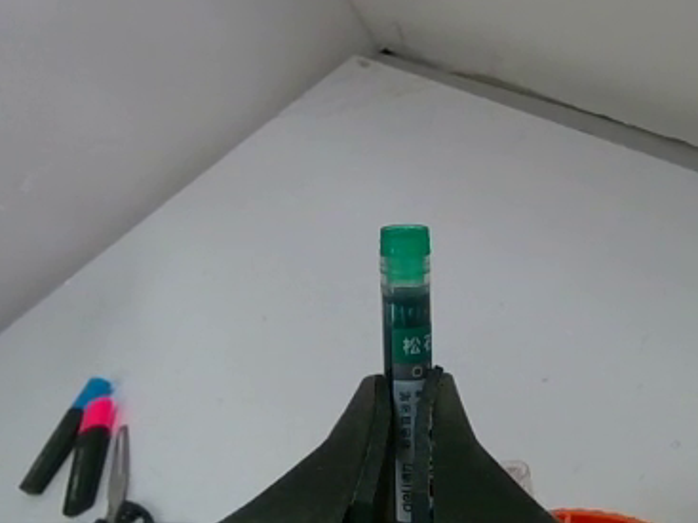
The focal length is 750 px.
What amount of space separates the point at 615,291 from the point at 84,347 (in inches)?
21.70

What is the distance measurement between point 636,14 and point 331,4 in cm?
59.8

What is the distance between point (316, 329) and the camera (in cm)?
55.9

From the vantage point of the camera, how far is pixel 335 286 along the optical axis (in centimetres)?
58.7

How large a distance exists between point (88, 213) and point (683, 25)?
761 millimetres

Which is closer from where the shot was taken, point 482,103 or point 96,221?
point 482,103

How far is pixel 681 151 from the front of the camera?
48.6 cm

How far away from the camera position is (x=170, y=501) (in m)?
0.51

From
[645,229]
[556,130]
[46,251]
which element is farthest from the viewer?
[46,251]

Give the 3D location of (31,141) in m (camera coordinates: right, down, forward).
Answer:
(-0.367, -0.139, 0.929)

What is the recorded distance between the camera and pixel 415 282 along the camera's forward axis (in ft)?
0.42

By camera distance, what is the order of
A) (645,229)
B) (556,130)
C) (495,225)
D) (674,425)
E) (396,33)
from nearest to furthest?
1. (674,425)
2. (645,229)
3. (495,225)
4. (556,130)
5. (396,33)

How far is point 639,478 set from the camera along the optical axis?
31.9 centimetres

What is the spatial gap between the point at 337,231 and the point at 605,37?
10.61 inches

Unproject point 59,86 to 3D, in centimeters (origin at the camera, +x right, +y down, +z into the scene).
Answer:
(-33.0, -20.1, 91.9)

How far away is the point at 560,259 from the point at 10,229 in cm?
72.9

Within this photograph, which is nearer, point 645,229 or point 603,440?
point 603,440

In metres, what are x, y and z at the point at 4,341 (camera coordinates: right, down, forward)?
(-0.394, 0.093, 0.914)

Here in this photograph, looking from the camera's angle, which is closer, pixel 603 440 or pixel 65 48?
pixel 603 440

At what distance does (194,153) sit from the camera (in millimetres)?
990

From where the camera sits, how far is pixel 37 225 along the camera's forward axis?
3.152 feet

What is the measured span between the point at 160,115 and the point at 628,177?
646 mm

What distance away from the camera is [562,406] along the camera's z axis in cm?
37.5
